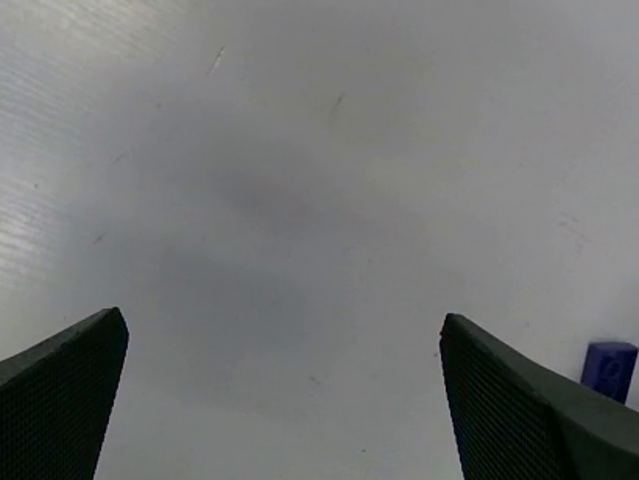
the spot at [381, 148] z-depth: 322 millimeters
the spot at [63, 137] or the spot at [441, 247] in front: the spot at [63, 137]
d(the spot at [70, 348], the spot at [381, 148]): 232 millimeters
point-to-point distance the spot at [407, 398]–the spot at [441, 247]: 96 millimeters
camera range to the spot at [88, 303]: 298 millimeters
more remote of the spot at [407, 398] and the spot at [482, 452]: the spot at [407, 398]
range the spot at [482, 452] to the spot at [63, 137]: 234 millimeters
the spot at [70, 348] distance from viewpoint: 116 millimeters
